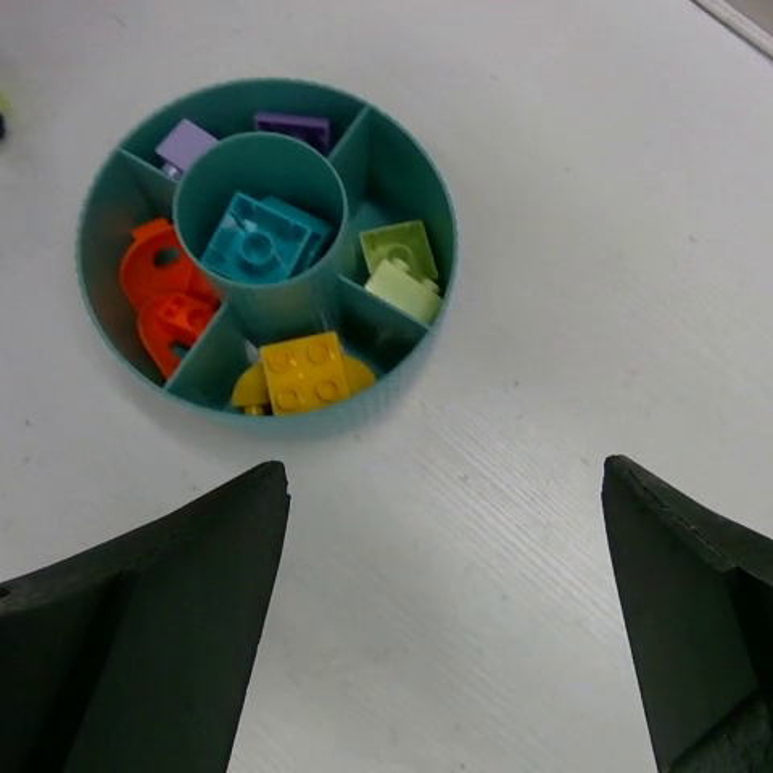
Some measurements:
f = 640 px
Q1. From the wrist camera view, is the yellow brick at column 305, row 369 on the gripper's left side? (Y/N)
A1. Y.

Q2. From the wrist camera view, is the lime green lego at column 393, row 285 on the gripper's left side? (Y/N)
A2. Y.

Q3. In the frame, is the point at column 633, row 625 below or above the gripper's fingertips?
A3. Below.

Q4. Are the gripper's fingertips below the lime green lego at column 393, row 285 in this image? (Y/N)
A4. Y.

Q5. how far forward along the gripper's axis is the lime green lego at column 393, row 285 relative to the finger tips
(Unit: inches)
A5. 4.9 inches.

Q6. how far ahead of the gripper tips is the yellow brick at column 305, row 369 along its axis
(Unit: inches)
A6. 3.6 inches.

